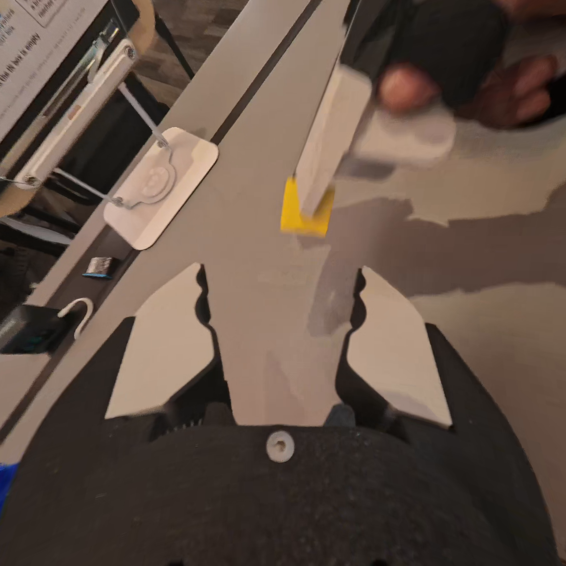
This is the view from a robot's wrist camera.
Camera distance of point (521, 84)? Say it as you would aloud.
ten centimetres
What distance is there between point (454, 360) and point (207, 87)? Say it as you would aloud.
sixty-one centimetres
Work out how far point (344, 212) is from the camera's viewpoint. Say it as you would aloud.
thirty-one centimetres
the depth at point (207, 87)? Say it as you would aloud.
forty-seven centimetres
